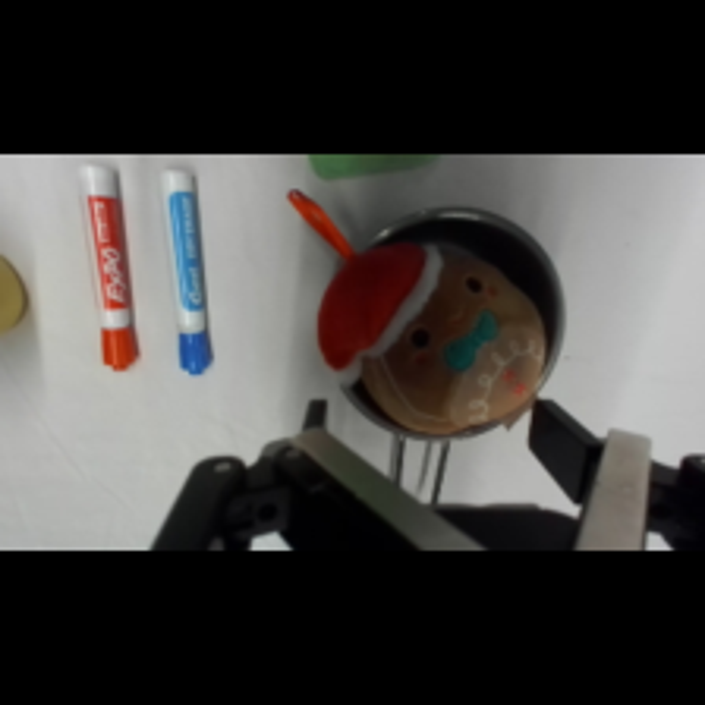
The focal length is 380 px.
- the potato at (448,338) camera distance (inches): 7
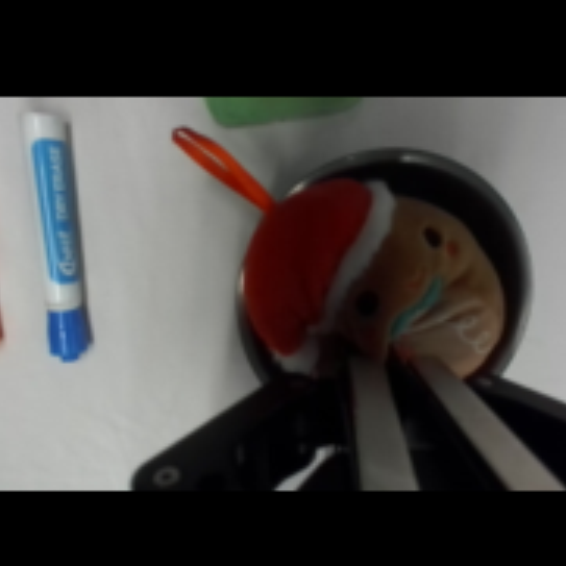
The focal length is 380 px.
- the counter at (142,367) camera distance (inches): 8
